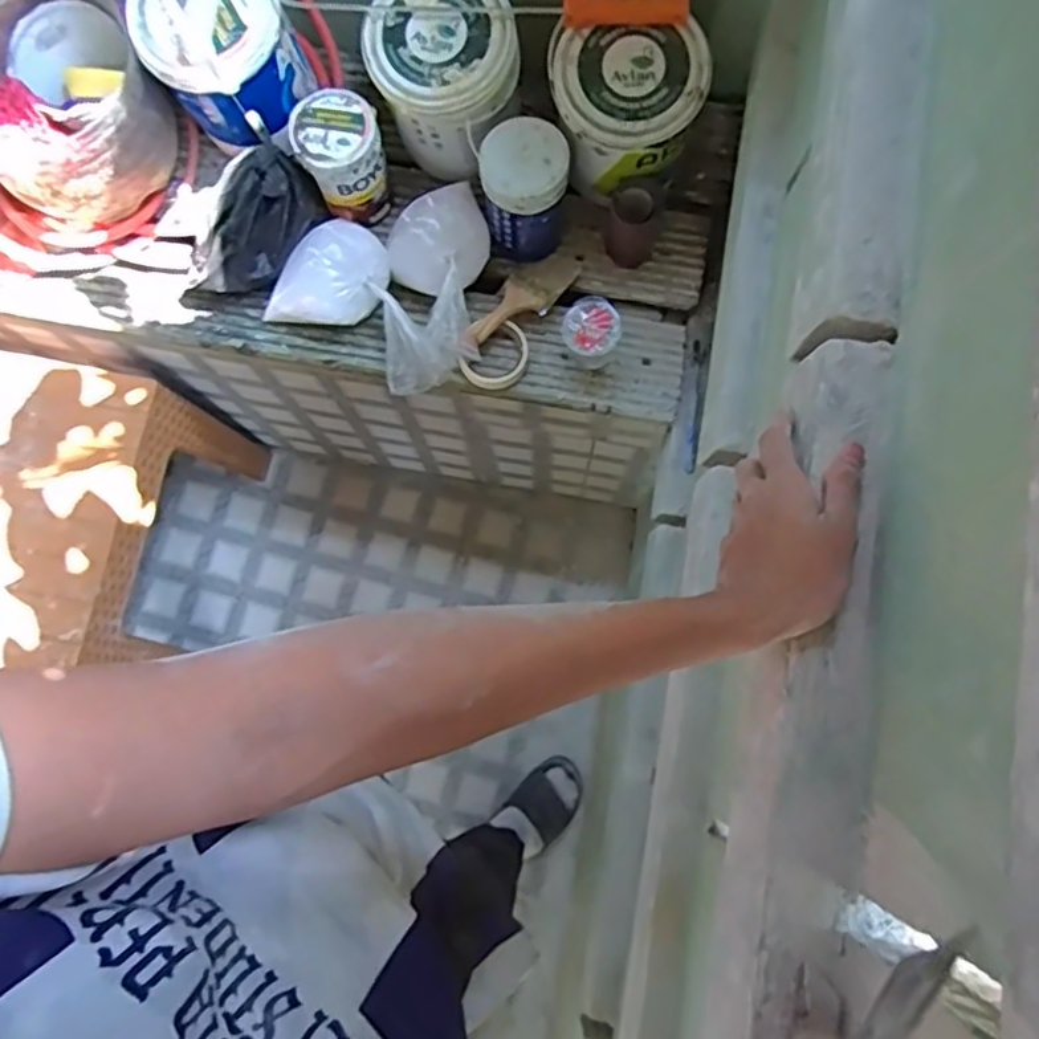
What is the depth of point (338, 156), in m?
0.97
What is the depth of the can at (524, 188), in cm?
99.9
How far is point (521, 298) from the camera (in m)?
1.04
